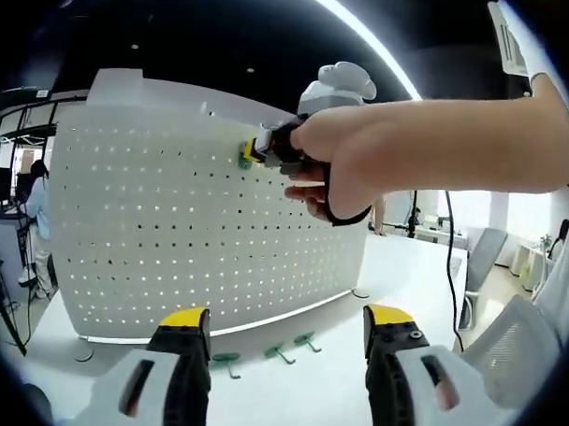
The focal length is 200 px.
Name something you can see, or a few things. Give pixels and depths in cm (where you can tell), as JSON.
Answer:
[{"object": "hook", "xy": [246, 160]}, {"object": "white perforated metal mounting plate", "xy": [152, 222], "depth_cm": 22.7}, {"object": "white tabletop", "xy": [395, 260], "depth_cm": 89.9}]

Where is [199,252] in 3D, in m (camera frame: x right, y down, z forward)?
(-0.127, 0.059, 0.274)

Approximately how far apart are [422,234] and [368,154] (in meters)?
3.632

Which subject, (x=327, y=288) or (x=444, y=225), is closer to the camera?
(x=327, y=288)

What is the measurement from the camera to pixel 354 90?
0.508 feet

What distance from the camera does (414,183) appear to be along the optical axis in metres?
0.098

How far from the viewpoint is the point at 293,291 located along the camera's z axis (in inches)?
15.76

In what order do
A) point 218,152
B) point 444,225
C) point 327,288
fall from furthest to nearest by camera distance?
point 444,225
point 327,288
point 218,152

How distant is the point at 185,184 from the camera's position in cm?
25.0

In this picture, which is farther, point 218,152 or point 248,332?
point 248,332

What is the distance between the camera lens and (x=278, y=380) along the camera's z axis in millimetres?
213

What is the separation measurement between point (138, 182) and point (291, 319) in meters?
0.389

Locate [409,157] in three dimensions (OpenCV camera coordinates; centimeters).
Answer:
(6.9, -3.1, 9.0)

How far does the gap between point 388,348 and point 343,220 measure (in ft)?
0.361

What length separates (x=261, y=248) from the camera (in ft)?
1.110

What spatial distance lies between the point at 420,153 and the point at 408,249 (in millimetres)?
1355

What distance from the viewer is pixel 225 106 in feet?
8.342

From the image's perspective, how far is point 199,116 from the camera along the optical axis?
24.3 centimetres
